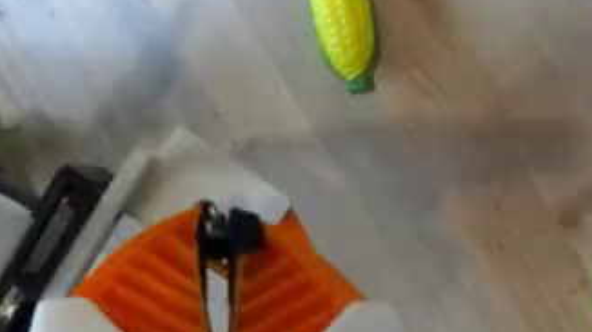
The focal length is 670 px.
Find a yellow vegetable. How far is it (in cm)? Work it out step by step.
Location: (340, 6)
Edges: (313, 21), (373, 6)
Size in pixels = √((373 − 313)² + (21 − 6)²) = 62 px
True size ≈ 3.5 cm
Depth = focal length × true size ÷ size in pixels = 670 × 3.5 ÷ 62 = 37.8 cm
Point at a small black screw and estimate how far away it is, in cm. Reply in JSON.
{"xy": [229, 233], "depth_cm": 17.9}
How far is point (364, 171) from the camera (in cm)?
42.3
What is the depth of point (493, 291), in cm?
41.5
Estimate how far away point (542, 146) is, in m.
0.405
